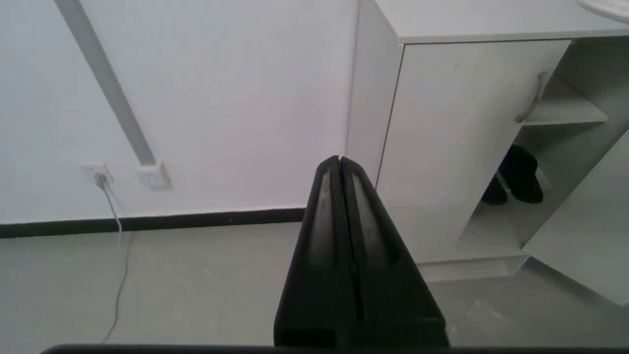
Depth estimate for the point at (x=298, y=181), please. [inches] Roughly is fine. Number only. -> 39
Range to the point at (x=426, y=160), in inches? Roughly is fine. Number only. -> 23
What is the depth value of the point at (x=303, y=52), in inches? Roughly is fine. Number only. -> 28
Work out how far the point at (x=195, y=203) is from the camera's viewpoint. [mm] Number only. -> 1009
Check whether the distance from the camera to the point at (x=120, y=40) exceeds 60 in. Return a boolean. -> False
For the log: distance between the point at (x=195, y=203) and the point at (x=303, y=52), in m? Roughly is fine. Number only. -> 0.58
